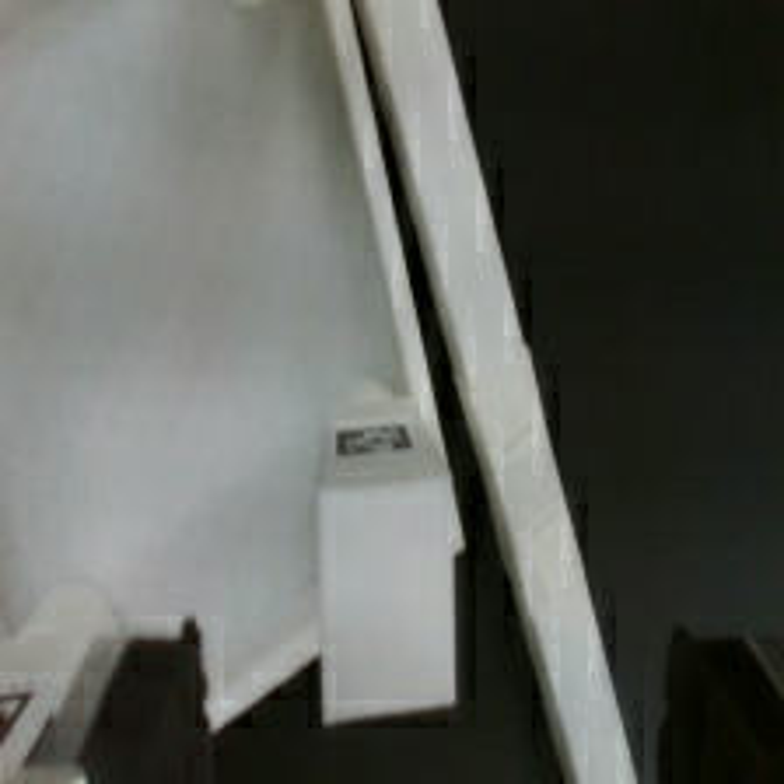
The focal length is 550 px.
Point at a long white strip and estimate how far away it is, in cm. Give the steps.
Pixel: (407, 40)
Edges: (465, 399), (532, 381)
Span in the image = sqrt((532 - 465)^2 + (399 - 381)^2) = 69 px
Actual span: about 2.3 cm
Depth = focal length * actual span / span in the image = 550 * 2.3 / 69 = 18.3 cm
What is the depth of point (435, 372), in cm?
21.1
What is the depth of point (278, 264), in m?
0.201
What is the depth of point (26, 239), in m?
0.190
